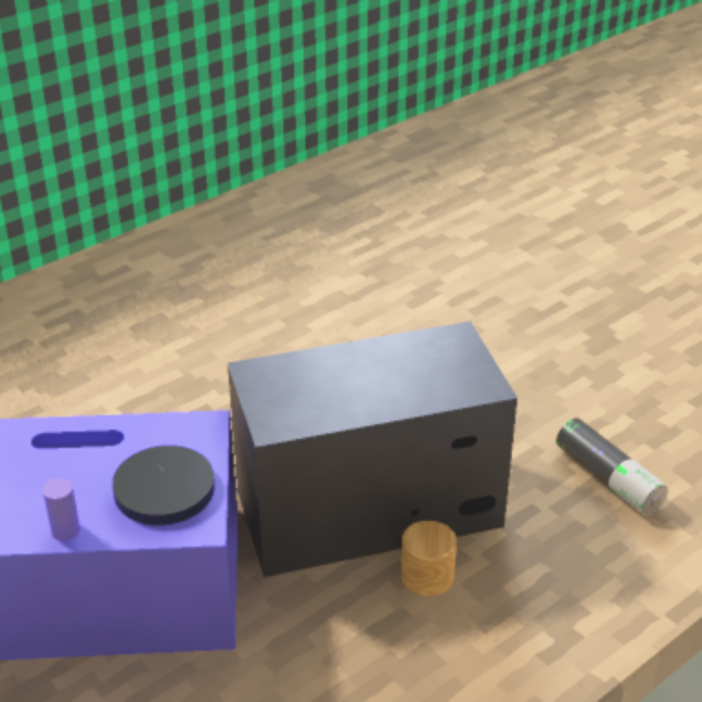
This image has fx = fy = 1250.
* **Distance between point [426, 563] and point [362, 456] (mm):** 65
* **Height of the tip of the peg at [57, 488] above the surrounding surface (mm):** 27
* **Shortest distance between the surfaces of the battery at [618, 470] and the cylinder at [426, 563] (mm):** 108
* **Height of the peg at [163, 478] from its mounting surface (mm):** 7
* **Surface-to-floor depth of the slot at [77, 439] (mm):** 9
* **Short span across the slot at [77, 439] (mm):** 13
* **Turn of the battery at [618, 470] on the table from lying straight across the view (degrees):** 55
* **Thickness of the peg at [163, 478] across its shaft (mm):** 49
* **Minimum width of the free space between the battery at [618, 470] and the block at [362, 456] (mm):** 51
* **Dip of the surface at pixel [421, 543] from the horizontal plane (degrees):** 1
